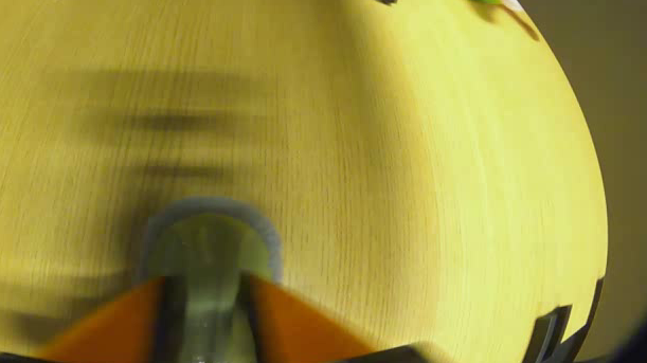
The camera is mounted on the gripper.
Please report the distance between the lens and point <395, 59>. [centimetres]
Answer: Estimated at 27.7 cm.
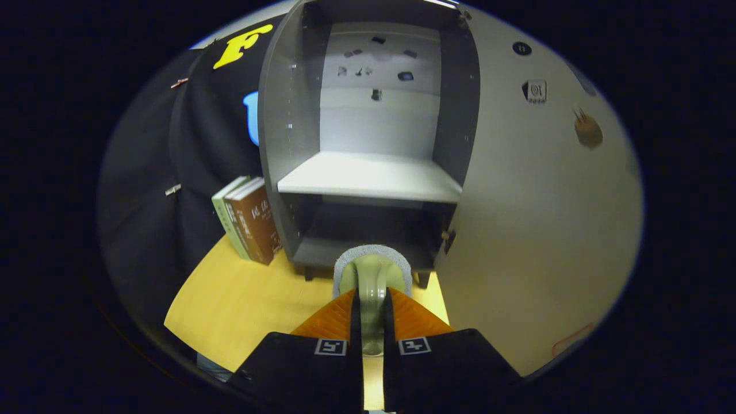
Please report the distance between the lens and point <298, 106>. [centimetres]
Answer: Estimated at 31.8 cm.
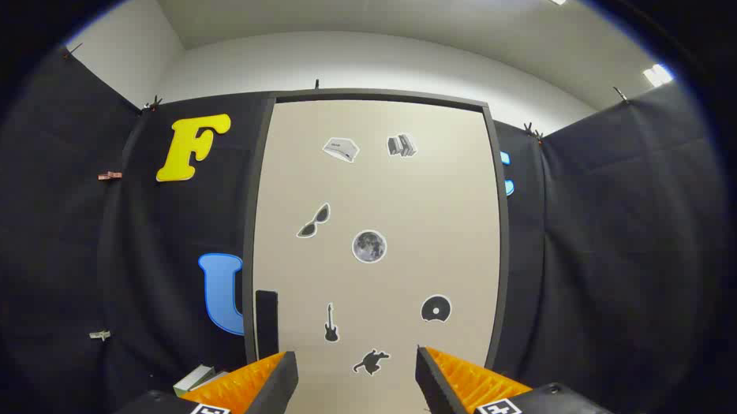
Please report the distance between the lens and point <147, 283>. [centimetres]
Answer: Estimated at 75.0 cm.
